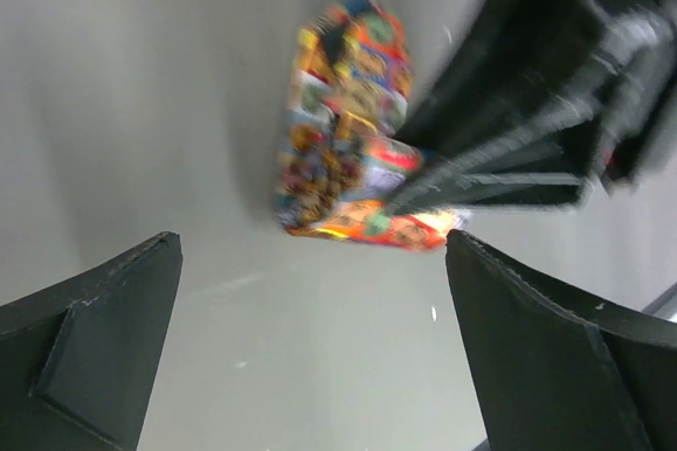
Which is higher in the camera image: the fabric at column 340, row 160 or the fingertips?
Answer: In the camera image, the fabric at column 340, row 160 appears higher than the fingertips.
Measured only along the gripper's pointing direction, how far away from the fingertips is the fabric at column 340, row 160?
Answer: The along-axis distance from the fingertips to the fabric at column 340, row 160 works out to 2.3in.
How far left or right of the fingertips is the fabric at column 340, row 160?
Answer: Compared with the fingertips, the fabric at column 340, row 160 sits off to the side by 0.5in to the right.
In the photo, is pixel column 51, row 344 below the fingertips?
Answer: Yes.
